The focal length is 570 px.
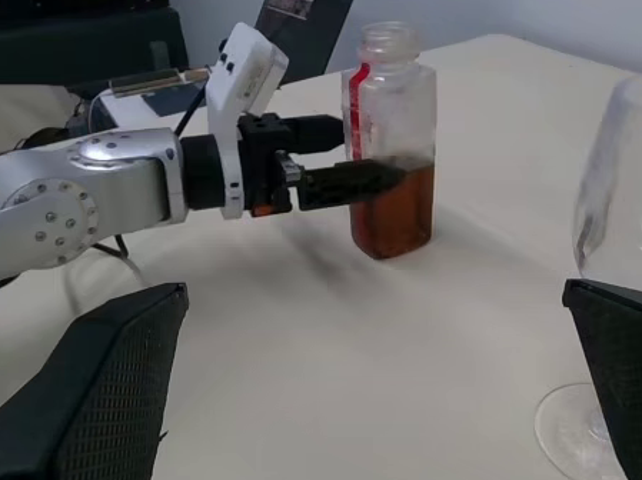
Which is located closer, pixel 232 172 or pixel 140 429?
pixel 140 429

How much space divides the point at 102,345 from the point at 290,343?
0.27m

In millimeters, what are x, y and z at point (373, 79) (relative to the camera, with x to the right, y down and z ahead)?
(31, -93, 325)

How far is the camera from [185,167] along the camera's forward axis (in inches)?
12.98

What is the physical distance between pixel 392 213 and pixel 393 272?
0.04 m

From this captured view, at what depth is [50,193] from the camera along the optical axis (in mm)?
291

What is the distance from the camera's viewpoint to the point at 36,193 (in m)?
0.29

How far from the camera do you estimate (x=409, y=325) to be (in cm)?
34.2

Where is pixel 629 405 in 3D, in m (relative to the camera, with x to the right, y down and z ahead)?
(0.046, 0.025, 0.082)

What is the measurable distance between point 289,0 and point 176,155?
654 millimetres

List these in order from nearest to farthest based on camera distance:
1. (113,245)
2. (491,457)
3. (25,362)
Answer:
(491,457), (25,362), (113,245)

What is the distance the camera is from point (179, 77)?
0.93m

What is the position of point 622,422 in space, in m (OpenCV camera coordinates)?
(0.046, 0.028, 0.083)

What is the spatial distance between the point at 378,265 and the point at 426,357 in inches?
3.66

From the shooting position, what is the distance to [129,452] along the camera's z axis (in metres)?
0.07

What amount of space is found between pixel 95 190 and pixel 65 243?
0.03 meters

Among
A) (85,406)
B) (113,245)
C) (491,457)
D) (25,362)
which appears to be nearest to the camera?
(85,406)

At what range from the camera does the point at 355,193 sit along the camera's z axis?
1.135 ft

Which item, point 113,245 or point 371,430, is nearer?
point 371,430

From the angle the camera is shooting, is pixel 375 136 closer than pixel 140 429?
No

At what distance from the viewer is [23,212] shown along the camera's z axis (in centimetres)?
28.7

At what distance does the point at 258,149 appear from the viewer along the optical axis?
1.092 ft
